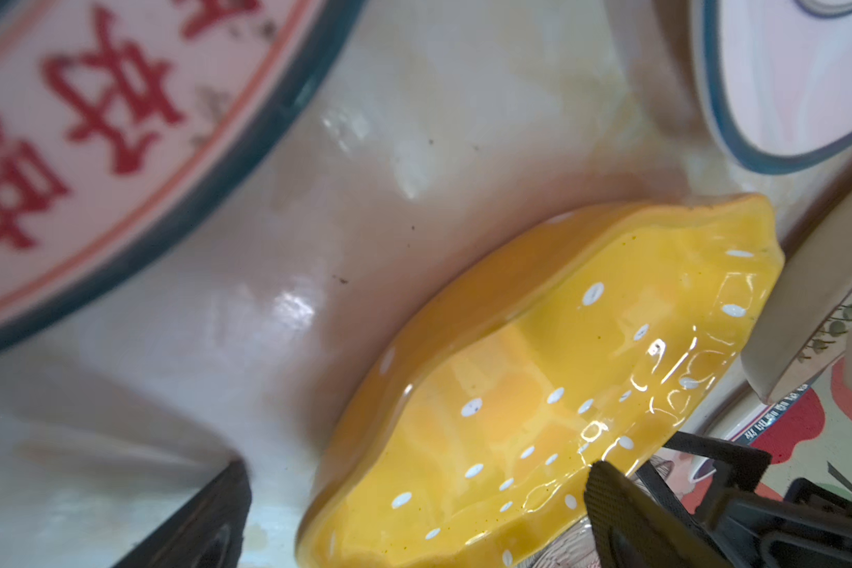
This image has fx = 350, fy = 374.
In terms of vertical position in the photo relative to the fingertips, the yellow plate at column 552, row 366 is further up.
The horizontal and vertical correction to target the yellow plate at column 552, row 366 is 48 millimetres to the right and 8 millimetres up.
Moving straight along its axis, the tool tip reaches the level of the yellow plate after 34 millimetres.
